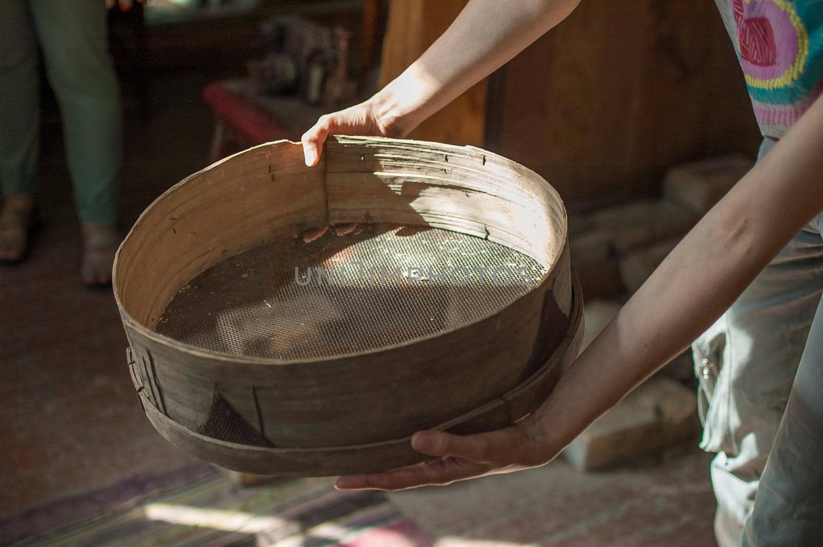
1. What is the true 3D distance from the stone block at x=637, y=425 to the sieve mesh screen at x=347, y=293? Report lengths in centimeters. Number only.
76
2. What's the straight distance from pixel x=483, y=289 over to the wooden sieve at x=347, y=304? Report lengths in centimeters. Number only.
12
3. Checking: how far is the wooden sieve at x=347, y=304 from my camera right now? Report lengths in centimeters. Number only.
113
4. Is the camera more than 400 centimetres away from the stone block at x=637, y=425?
nope
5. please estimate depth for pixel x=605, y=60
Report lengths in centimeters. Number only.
200
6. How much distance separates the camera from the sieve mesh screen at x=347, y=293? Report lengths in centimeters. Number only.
114
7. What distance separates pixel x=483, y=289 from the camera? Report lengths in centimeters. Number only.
113
